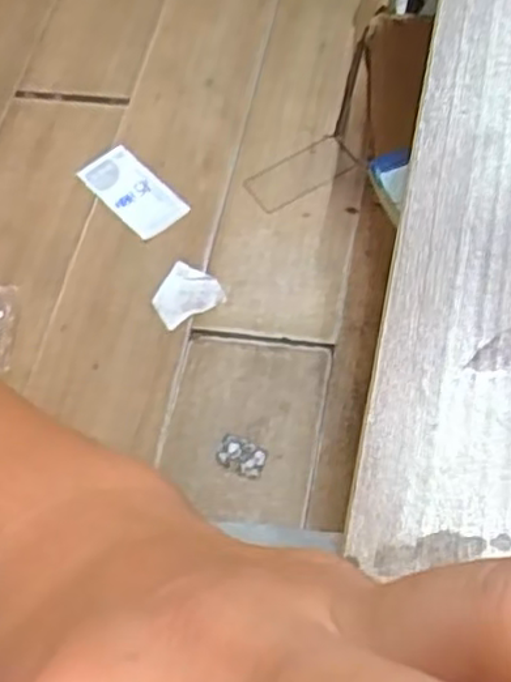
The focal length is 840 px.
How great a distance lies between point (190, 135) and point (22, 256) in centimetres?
29.7

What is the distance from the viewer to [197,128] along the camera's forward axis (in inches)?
49.33

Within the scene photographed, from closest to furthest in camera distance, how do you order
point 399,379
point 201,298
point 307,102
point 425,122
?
point 399,379 < point 425,122 < point 201,298 < point 307,102

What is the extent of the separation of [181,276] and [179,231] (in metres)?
0.08

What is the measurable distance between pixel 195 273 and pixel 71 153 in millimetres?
312

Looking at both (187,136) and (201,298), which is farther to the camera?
(187,136)

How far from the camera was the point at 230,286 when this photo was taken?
1125 mm

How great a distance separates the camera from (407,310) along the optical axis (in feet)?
0.71

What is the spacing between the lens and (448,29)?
0.860ft

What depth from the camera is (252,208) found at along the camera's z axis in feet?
3.85

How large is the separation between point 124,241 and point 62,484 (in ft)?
3.22

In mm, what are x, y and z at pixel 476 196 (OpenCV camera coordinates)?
(61, -40, 231)

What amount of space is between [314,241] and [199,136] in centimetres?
26.3

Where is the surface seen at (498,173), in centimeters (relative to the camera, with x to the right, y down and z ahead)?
(6.8, -4.7, 23.3)

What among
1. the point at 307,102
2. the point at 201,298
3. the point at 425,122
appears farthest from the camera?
the point at 307,102

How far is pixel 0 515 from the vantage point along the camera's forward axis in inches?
7.81

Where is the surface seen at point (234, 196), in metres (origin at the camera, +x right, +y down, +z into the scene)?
(-0.028, -0.202, 1.191)

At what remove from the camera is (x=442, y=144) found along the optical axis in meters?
0.24

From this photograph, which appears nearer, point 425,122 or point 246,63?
point 425,122

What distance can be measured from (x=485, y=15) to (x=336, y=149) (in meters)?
0.92

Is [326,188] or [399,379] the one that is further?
[326,188]

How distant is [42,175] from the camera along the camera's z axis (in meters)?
1.26

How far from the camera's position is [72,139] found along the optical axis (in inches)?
51.26
